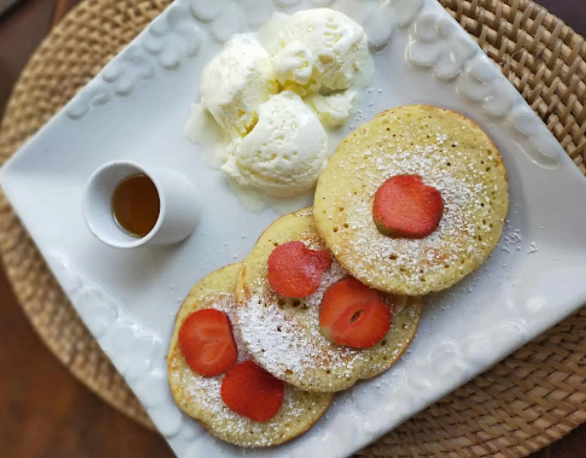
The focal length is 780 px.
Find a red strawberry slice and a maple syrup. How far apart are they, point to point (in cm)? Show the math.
Red strawberry slice: pixel (354, 315), depth ~ 39.3 cm
Maple syrup: pixel (136, 205), depth ~ 41.4 cm
Difference across the image ~ 12.6 cm
Depth difference = 41.4 - 39.3 = 2.1 cm
Distance = sqrt(difference across the image**2 + depth difference**2) = sqrt(12.6**2 + 2.1**2) = 12.8 cm
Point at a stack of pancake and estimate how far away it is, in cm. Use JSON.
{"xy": [358, 257], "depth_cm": 38.9}
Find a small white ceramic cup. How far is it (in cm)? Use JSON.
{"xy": [169, 210], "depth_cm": 39.9}
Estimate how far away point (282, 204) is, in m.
0.43
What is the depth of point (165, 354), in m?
0.43
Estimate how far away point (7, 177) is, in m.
0.43
